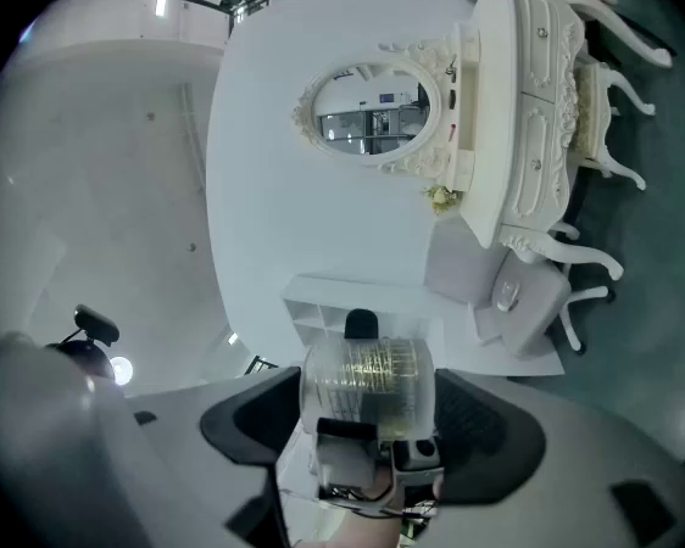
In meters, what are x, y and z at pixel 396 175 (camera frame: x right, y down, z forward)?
(0.258, -0.488, 0.827)

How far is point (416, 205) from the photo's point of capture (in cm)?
87.8

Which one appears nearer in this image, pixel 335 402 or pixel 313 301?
pixel 335 402

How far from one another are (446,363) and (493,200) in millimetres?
747

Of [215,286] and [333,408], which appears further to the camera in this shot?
[215,286]

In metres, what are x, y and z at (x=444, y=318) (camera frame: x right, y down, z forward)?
(0.592, 0.260, 0.958)

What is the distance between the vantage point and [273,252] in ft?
4.731

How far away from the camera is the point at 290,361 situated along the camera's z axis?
2.731m

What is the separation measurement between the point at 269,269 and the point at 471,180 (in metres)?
1.545

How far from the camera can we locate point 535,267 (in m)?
0.528

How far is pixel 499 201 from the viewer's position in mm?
391

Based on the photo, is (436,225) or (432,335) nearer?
(436,225)

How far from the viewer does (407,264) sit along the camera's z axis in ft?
3.652

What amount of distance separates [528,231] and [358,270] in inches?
38.95

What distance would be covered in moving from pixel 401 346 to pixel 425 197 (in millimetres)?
945

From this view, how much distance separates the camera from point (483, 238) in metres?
0.495

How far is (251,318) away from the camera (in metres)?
2.294
